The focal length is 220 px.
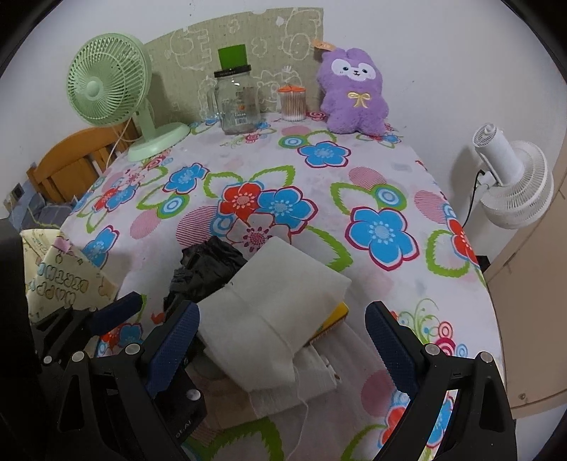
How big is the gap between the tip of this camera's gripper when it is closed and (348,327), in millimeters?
64

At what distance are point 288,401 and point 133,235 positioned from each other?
26.1 centimetres

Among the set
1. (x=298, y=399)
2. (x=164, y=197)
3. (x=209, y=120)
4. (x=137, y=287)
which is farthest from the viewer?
(x=209, y=120)

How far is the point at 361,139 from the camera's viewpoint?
1.149 ft

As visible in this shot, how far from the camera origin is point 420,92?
0.369 m

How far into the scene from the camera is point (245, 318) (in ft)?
0.391

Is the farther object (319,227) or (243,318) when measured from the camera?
(319,227)

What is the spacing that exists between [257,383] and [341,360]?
69 mm

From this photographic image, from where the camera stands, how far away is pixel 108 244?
234 millimetres

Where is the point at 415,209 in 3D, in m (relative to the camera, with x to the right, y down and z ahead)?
(0.165, -0.042, 0.230)

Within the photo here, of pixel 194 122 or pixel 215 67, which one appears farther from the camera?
pixel 194 122

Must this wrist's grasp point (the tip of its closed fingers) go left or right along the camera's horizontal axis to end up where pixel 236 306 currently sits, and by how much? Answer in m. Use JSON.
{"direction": "left", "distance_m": 0.028}

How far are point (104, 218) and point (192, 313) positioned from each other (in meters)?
0.311

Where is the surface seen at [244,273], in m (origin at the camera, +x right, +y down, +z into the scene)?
(-0.025, 0.021, 0.144)

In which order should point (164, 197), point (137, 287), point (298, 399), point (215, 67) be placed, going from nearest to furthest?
point (298, 399) → point (137, 287) → point (164, 197) → point (215, 67)

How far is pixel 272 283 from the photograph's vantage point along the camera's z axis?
134 millimetres

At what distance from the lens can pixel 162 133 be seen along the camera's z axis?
1.402ft

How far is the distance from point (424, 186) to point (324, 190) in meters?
0.154

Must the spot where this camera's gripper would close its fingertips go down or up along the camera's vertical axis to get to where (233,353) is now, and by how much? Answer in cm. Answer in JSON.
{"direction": "down", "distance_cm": 2.4}

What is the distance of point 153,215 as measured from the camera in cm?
25.9

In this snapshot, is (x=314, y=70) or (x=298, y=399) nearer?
(x=298, y=399)

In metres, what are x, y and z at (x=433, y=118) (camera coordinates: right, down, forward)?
(0.415, -0.339, 0.415)

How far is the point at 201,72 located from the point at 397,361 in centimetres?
62.2

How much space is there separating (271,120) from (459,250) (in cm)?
43.5

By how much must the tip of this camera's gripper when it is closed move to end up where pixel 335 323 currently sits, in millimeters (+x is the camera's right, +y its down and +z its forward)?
(36, 18, 9)

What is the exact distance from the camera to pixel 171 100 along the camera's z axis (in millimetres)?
448

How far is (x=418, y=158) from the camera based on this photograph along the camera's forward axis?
0.309 m
